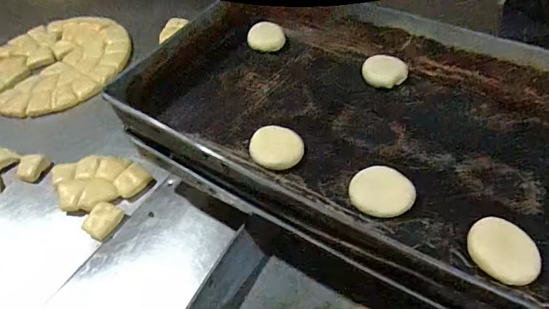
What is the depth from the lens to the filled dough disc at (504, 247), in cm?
44.0
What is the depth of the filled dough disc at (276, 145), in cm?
54.3
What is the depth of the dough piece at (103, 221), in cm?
66.5
